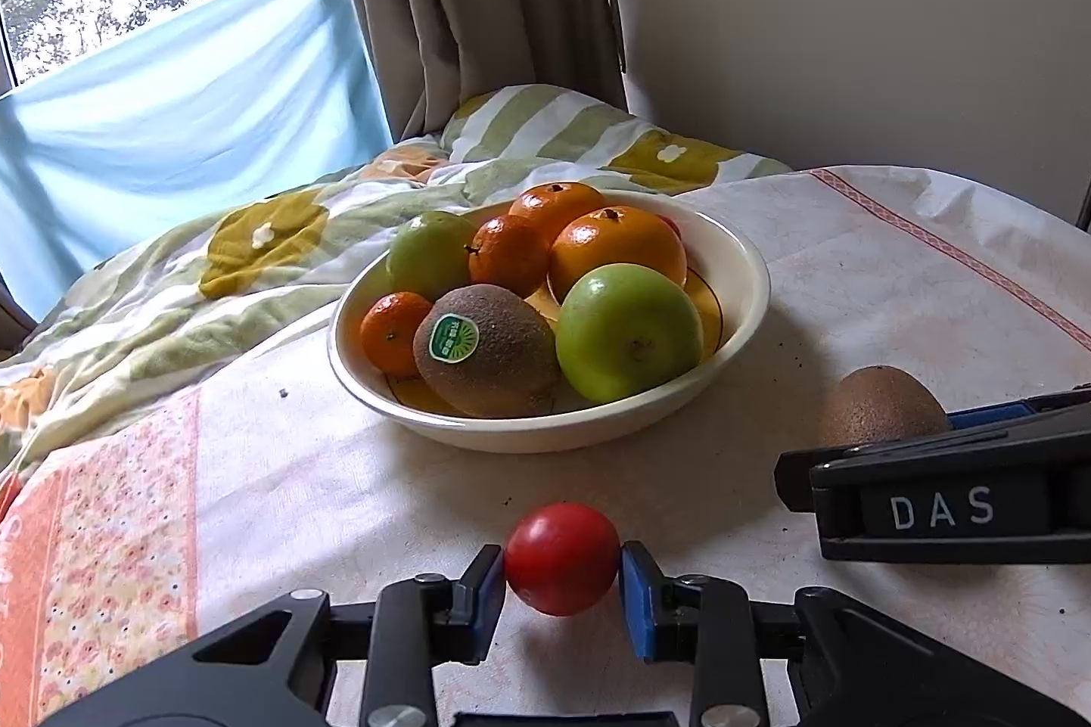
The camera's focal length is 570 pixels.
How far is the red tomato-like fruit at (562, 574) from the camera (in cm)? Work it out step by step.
Real span ≈ 2.9 cm
Edge pixels: (562, 503), (562, 615)
Apparent span = 615 − 503 = 112 px
Depth = focal length × real span ÷ apparent span = 570 × 2.9 ÷ 112 = 14.8 cm
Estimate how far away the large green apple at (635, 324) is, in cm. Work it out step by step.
Real span ≈ 5.2 cm
Edge pixels: (557, 352), (693, 304)
Apparent span = √((693 − 557)² + (352 − 304)²) = 144 px
Depth = focal length × real span ÷ apparent span = 570 × 5.2 ÷ 144 = 20.6 cm
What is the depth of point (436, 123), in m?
1.14
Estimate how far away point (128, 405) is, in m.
0.61
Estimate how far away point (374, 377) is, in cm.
23.4
